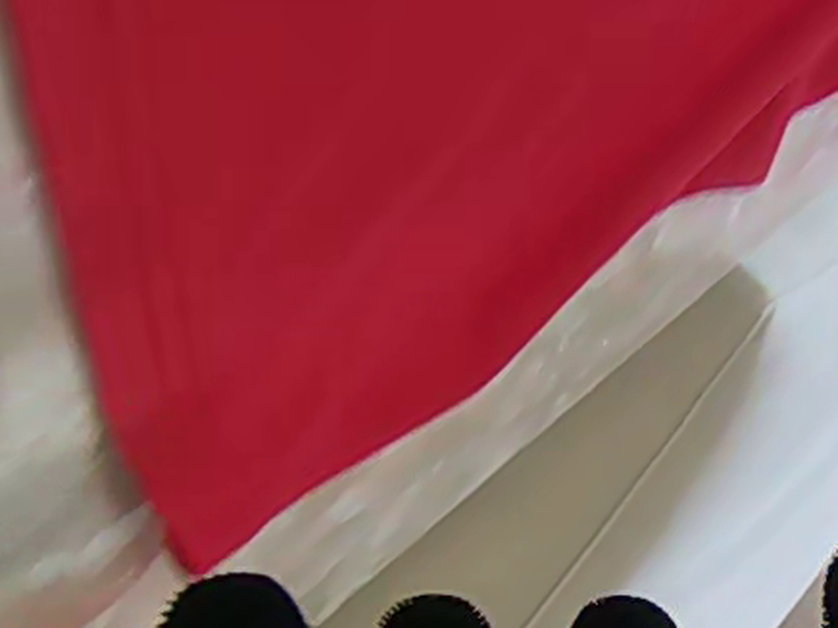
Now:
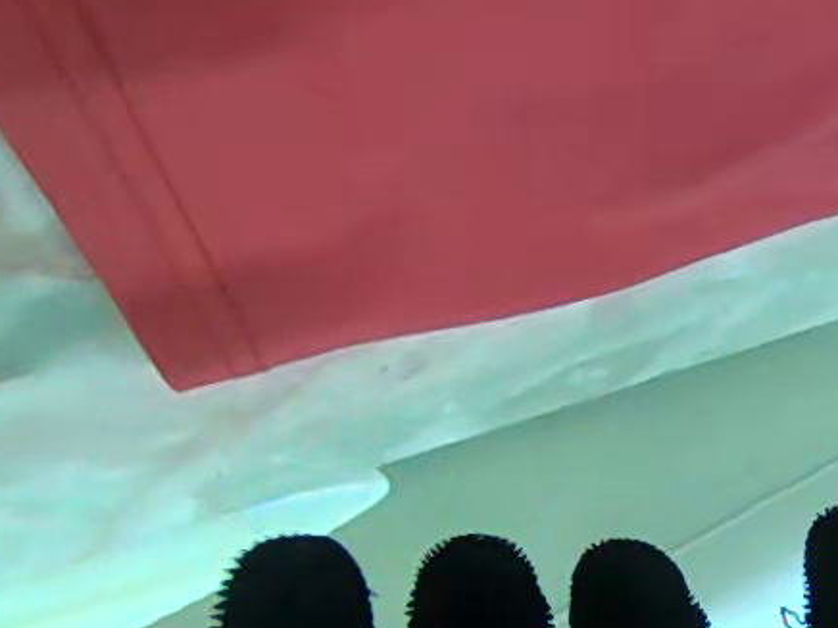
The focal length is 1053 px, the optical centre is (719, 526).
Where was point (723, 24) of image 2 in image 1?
[175, 411]
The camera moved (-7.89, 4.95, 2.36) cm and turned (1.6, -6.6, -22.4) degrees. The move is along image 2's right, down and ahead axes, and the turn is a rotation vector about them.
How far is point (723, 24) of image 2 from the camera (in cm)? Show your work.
Same point in image 1: (175, 411)
Lens distortion: small
Without the rotation = (175, 411) rotated by (-1.6, 6.6, 22.4) degrees = (393, 279)
Parallax in x = 393 - 723 = -330 px
Pixels from centre = 393 - 719 = -326 px
Depth = (focal length × move right - pixels from centre × move ahead) / parallax = (1053 × (-7.89) - (-326) × 2.36) / (-330) = (-8308.17 - (-769.36)) / (-330) = -7538.81 / (-330) = 22.8 cm
